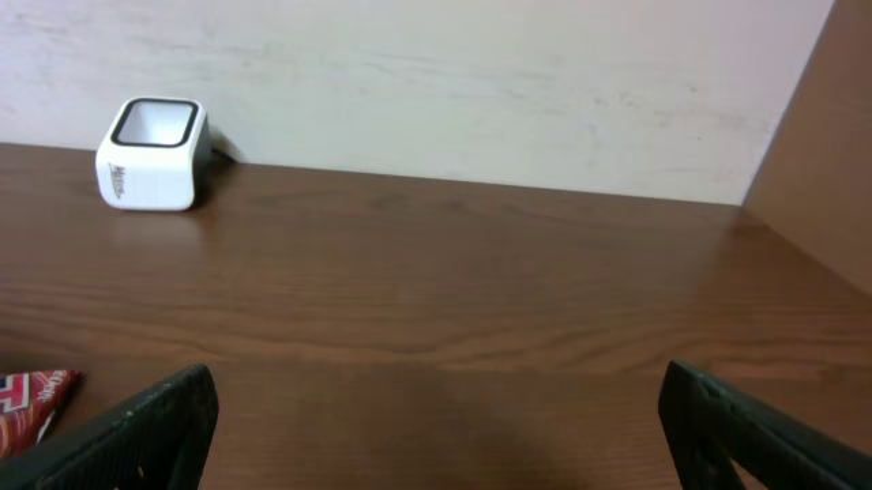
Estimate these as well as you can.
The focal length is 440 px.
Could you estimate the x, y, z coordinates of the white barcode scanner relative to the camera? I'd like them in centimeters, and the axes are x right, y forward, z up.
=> [-26.8, 42.5, 9.3]
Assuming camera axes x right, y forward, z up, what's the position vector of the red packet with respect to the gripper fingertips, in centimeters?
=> [-21.6, 14.4, -4.7]
